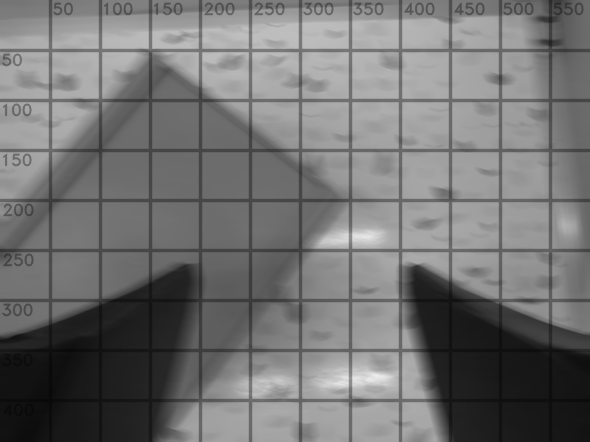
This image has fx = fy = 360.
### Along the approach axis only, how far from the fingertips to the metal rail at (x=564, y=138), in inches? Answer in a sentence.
Only counting the approach direction, the metal rail at (x=564, y=138) is forward of the fingertip plane by 10 inches.

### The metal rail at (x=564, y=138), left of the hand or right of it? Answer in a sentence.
Aligning the TCP with the metal rail at (x=564, y=138) requires a shift to the right.

